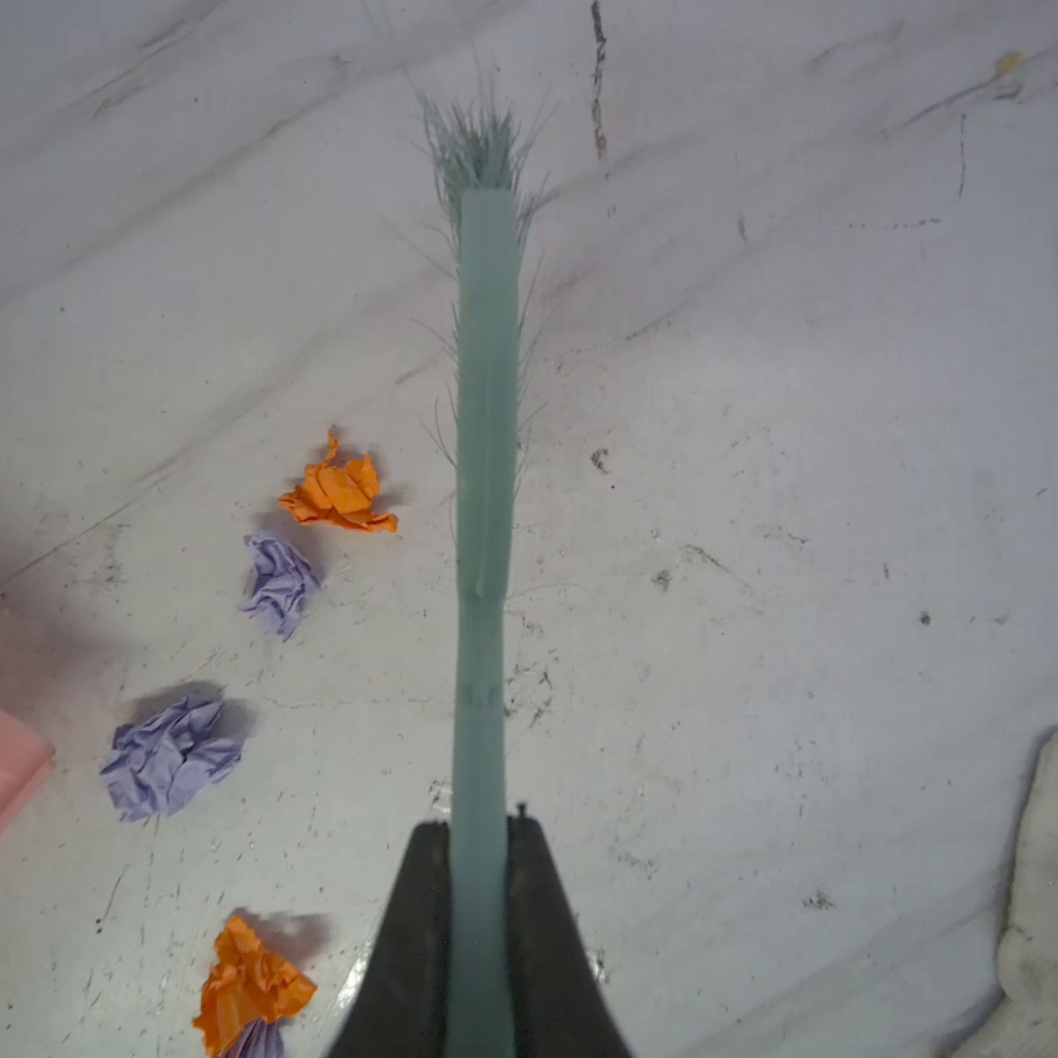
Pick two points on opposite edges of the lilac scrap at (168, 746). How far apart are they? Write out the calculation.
Actual span ≈ 3.5 cm
Opposite edges: (153, 714), (194, 797)
Span in the image = √((194 - 153)² + (797 - 714)²) = 93 px
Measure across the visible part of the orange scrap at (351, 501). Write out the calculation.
Actual span ≈ 4.5 cm
Opposite edges: (306, 467), (393, 533)
Span in the image = √((393 - 306)² + (533 - 467)²) = 109 px
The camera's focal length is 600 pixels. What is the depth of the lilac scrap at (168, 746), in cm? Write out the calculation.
Distance from the camera = focal length · actual span / span in the image = 600 · 3.5 / 93 = 22.6 cm
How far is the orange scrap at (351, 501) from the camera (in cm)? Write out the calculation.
Distance from the camera = focal length · actual span / span in the image = 600 · 4.5 / 109 = 24.8 cm
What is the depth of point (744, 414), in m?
0.267
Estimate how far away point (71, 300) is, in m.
0.256
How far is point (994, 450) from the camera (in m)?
0.272
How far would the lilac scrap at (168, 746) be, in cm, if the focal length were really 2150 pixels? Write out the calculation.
Distance from the camera = focal length · actual span / span in the image = 2150 · 3.5 / 93 = 80.9 cm
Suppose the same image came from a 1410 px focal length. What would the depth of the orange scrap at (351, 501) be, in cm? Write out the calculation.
Distance from the camera = focal length · actual span / span in the image = 1410 · 4.5 / 109 = 58.2 cm
